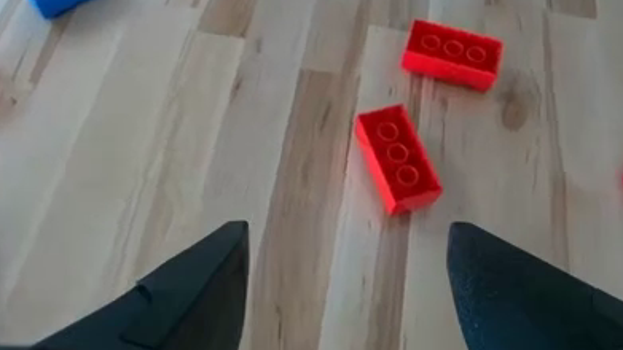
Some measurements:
Question: Which is the more distant of the point at <352, 50> and the point at <555, 307>?
A. the point at <555, 307> B. the point at <352, 50>
Answer: B. the point at <352, 50>

Question: Is the point at <601, 18> located more distant from the camera compared to the point at <349, 236>?
A. No B. Yes
Answer: B. Yes

Question: Which is the more distant of the point at <160, 206> and the point at <563, 314>?
A. the point at <563, 314> B. the point at <160, 206>
Answer: B. the point at <160, 206>

Question: From this vantage point, how far off is the point at <179, 298>?
A. 4 cm B. 13 cm C. 7 cm D. 25 cm
Answer: C. 7 cm

Question: distance the point at <555, 307> and the point at <349, 236>
A. 52 cm B. 25 cm
Answer: B. 25 cm

Question: What's the length of the vector from the point at <563, 314> to the point at <160, 206>?
A. 28 cm B. 47 cm C. 78 cm
Answer: A. 28 cm

